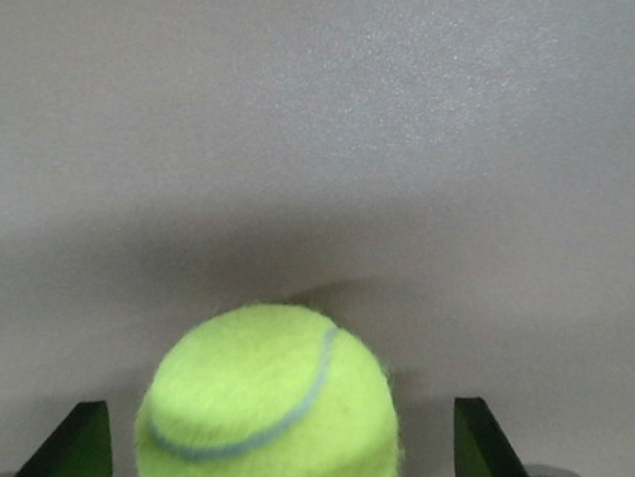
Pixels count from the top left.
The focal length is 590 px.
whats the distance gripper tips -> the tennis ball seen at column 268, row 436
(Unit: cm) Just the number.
3.6

